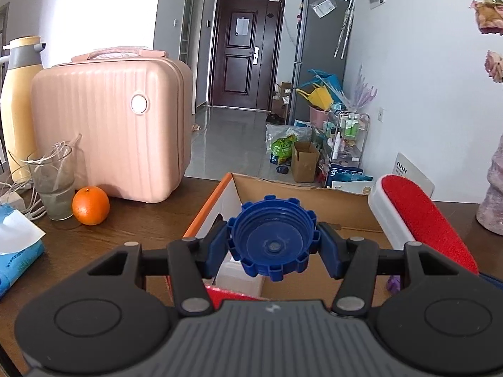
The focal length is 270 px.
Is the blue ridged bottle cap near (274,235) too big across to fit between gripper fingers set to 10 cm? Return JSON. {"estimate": false}
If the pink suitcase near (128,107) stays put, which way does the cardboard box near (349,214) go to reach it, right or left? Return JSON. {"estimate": "left"}
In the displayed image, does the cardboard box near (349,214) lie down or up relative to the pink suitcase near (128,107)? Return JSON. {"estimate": "down"}
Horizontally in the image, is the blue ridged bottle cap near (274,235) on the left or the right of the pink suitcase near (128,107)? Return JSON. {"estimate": "right"}
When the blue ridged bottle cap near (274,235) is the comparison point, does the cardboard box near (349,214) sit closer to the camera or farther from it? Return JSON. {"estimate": "farther"}
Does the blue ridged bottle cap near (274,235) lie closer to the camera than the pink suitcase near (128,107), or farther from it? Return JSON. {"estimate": "closer"}
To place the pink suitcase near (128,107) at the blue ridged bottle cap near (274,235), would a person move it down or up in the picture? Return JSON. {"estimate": "down"}
